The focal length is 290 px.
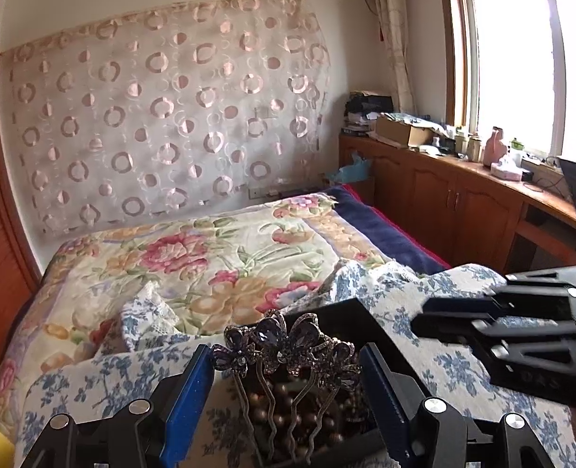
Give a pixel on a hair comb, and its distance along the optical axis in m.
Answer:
(286, 349), 0.112 m

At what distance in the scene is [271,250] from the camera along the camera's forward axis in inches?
41.39

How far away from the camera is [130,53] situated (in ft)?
4.683

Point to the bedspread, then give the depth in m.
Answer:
(454,370), 0.240 m

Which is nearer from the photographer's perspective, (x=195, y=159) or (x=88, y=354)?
(x=88, y=354)

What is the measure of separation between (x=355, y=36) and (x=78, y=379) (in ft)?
8.390

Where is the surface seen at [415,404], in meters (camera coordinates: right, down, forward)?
(0.039, 0.050, 0.071)

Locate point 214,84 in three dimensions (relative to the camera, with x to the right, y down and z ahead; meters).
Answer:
(-0.486, -1.027, 1.744)

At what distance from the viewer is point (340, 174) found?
183.7 centimetres

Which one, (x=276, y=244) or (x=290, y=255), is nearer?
(x=290, y=255)

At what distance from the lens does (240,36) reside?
1655 millimetres

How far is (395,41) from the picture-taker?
1.682m

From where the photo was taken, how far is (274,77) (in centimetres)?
185.8

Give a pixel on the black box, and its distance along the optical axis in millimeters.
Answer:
(338, 463), 157 millimeters

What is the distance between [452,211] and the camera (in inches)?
54.49

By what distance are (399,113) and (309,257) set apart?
4.542 ft

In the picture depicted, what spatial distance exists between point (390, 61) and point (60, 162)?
95.19 inches

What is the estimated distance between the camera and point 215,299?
31.18 inches

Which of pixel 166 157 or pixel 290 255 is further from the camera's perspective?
pixel 166 157

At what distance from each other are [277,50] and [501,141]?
1.539 meters
